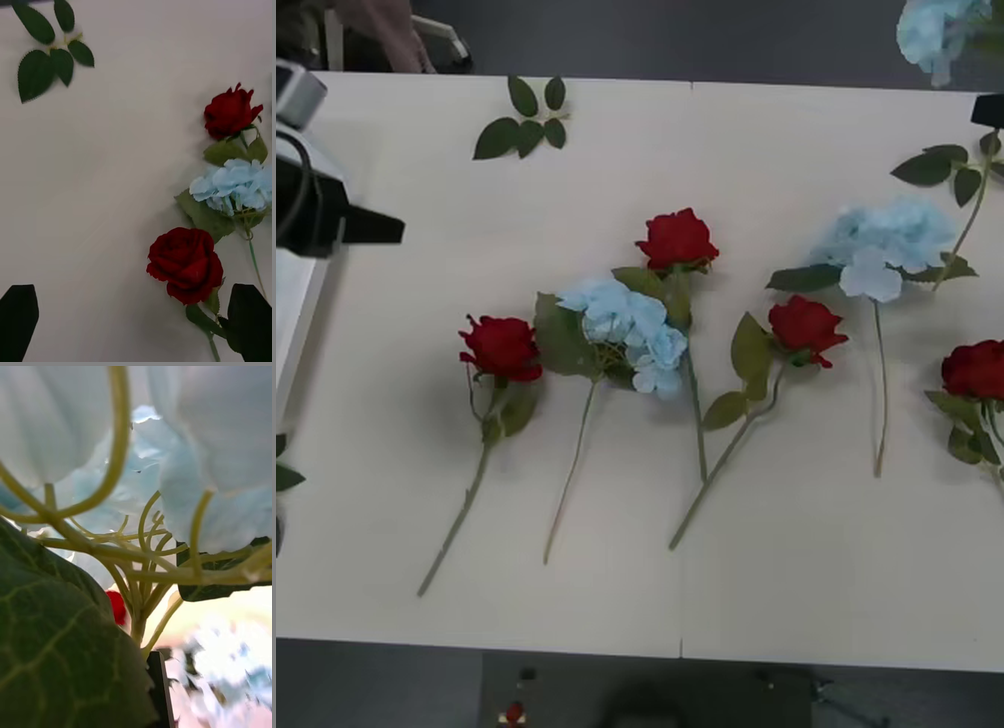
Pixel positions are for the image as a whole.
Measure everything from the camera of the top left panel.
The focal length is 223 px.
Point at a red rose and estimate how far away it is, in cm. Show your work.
Position in the image: (187, 263)
Endpoints: (160, 236), (212, 287)
Apparent size = √((212 - 160)² + (287 - 236)²) = 73 px
True size ≈ 8.2 cm
Distance from the camera = focal length · true size / apparent size = 223 · 8.2 / 73 = 25.0 cm
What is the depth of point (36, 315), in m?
0.10
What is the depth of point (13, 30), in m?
0.31
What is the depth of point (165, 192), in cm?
32.4
